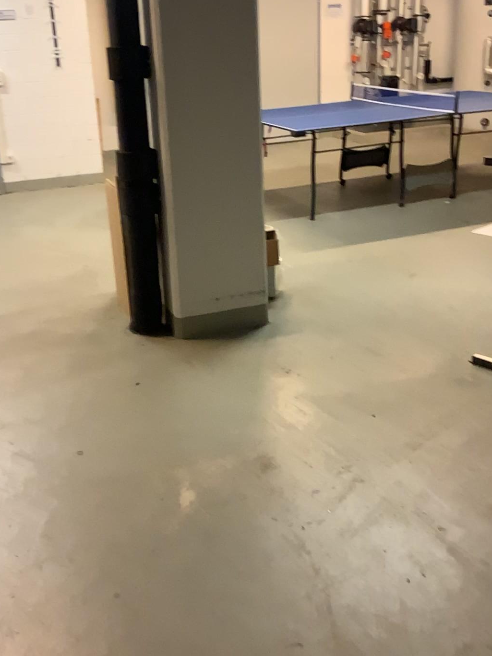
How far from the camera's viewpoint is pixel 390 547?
92.7 inches

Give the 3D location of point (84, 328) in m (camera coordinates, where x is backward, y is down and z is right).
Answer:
(-4.06, 0.00, -0.85)

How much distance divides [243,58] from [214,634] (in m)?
2.52

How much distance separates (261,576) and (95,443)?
99 centimetres

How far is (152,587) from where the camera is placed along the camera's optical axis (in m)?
2.22

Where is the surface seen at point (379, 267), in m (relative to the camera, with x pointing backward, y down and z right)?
(-4.97, -0.40, 0.87)

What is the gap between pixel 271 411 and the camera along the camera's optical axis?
3.17m

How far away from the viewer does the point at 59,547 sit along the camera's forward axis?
94.6 inches

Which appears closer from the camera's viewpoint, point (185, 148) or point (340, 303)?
point (185, 148)

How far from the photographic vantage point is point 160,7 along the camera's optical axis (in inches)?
130

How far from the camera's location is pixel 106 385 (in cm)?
343

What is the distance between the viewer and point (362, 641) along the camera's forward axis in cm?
202

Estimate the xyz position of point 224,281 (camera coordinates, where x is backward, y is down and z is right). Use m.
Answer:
(-3.88, -0.24, -0.11)

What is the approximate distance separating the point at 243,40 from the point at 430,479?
6.96 feet

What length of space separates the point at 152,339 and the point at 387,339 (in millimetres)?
1175

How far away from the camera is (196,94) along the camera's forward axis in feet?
11.5

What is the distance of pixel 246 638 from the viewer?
6.69 feet

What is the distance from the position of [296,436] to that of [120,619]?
1079mm

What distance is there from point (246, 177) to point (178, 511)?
1800 mm
